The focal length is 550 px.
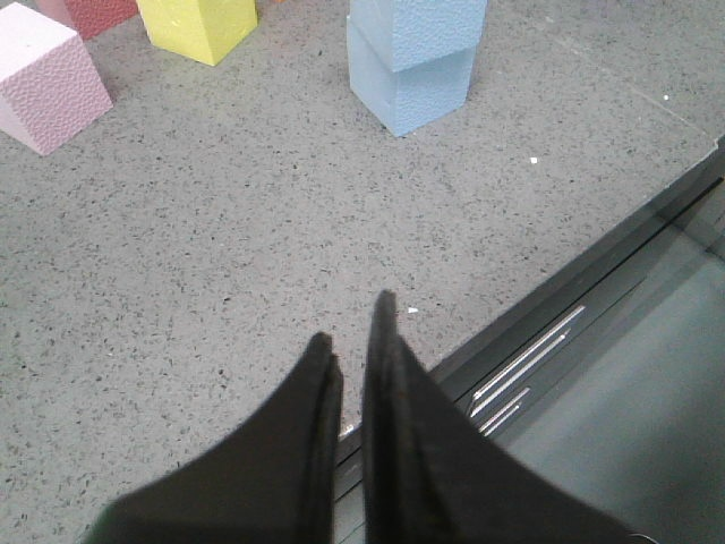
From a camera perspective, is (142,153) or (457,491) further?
(142,153)

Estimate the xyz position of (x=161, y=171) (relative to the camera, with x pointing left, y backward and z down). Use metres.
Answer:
(0.130, -0.360, -0.048)

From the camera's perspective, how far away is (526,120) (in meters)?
0.38

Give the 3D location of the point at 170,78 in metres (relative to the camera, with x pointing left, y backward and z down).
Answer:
(0.142, -0.412, -0.124)

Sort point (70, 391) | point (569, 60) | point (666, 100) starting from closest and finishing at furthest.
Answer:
point (70, 391), point (666, 100), point (569, 60)

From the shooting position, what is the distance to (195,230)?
333 mm

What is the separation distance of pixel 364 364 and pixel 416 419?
8.22 inches

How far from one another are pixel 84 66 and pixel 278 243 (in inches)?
6.87

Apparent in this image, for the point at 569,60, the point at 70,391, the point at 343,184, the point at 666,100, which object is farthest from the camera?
the point at 569,60

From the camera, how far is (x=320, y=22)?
17.75 inches

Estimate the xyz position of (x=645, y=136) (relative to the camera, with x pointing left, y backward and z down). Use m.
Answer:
(-0.188, -0.374, -0.073)

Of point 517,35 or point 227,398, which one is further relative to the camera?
point 517,35

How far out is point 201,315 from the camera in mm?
300

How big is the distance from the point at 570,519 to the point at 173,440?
242mm

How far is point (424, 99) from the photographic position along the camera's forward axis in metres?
0.36

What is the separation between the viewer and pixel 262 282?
0.31 m

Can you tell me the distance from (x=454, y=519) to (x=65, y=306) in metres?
0.30

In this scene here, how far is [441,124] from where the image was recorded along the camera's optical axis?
15.06 inches

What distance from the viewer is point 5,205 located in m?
0.34

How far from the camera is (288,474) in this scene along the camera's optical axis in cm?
6.4

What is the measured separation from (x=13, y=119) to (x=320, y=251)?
0.687ft

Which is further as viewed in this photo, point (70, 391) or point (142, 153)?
point (142, 153)

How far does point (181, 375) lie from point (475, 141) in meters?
0.23
